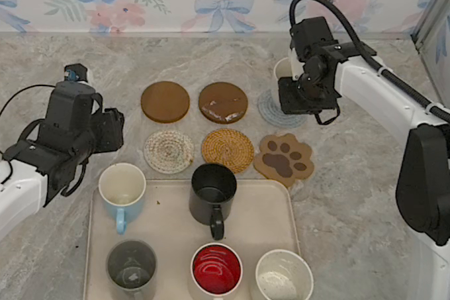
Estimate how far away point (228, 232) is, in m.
0.92
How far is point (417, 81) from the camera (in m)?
1.15
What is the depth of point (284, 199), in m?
0.95
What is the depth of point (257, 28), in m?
1.25
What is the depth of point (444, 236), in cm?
57.2
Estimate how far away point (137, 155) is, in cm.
101.7
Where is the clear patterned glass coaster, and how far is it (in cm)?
(169, 151), 101.4 cm
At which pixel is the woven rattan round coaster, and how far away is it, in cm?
(231, 148), 102.7 cm
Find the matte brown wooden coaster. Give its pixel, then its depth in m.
(164, 100), 1.103 m
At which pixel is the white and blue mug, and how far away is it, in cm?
(122, 186), 87.9 cm
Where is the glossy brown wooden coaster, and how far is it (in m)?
(222, 102), 1.096 m
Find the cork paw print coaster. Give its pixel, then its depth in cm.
(281, 159), 101.4 cm
